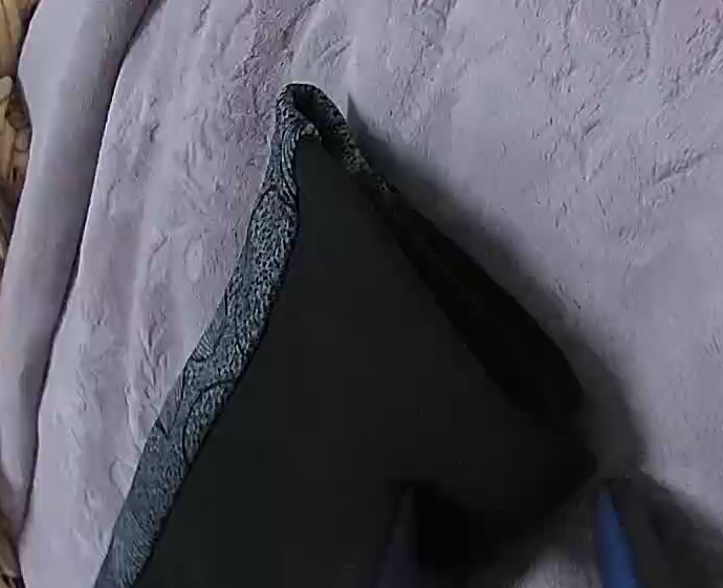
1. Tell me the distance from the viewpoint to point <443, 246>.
0.151 m.
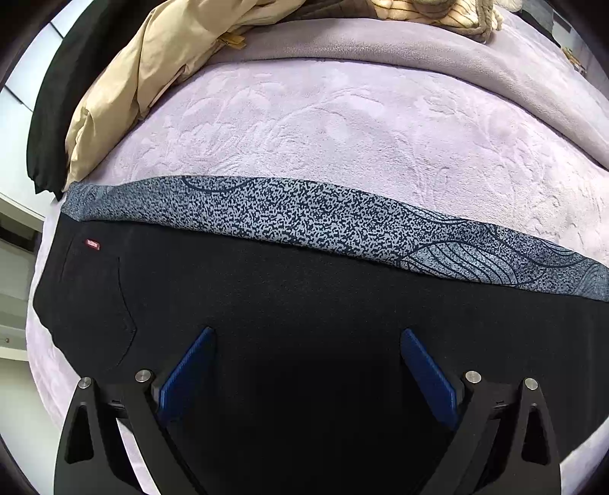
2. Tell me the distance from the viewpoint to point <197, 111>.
0.173 m.
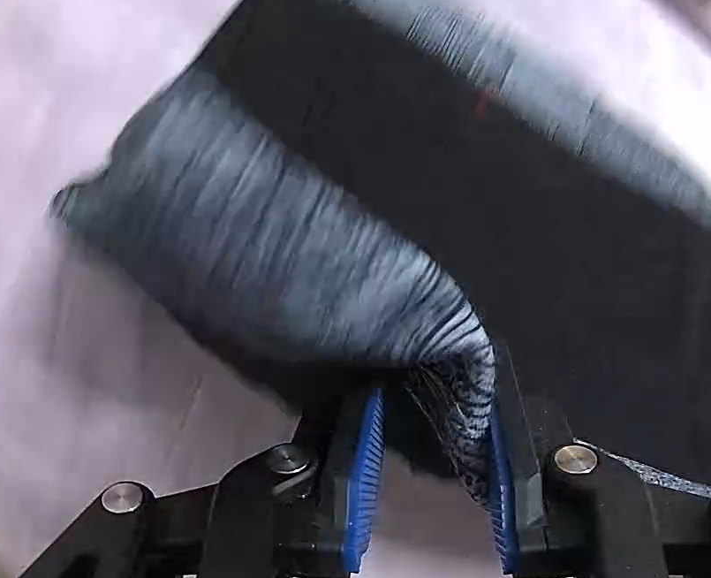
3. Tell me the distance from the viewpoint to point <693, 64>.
0.404 m.
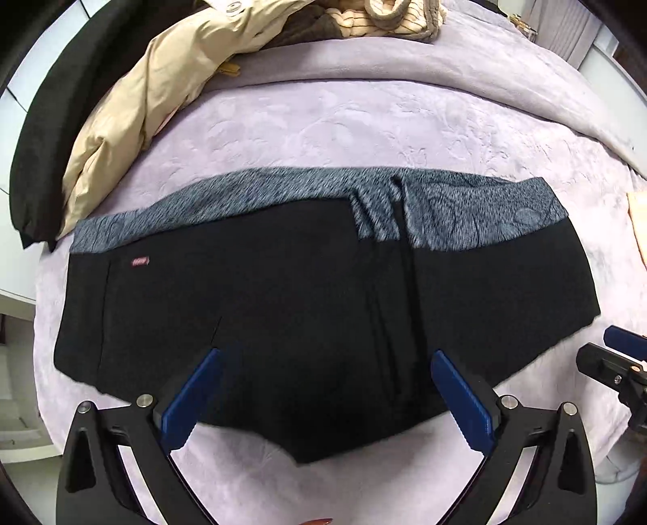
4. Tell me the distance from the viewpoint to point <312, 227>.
0.173 m.
